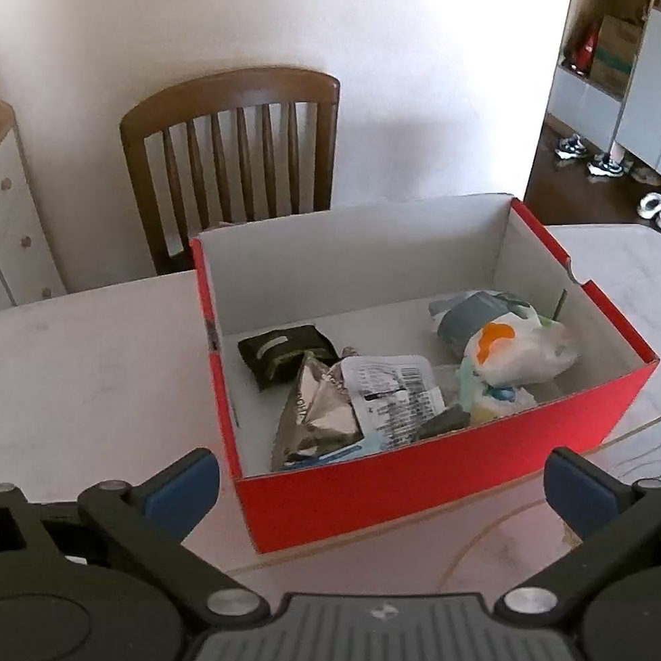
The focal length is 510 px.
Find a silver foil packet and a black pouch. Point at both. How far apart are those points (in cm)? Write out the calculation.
Silver foil packet: at (320, 416), depth: about 33.9 cm
Black pouch: at (283, 352), depth: about 38.1 cm
Offset in the image plane: about 5.4 cm
Depth offset = 38.1 - 33.9 = 4.2 cm
Total distance = sqrt(offset in the image plane^2 + depth offset^2) = sqrt(5.4^2 + 4.2^2) = 6.8 cm
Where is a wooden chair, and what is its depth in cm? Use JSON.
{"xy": [232, 92], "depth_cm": 87.9}
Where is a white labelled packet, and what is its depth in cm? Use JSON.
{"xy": [394, 395], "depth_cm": 34.8}
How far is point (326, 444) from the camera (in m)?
0.338
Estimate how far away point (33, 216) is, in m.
0.872
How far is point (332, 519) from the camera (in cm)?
28.8
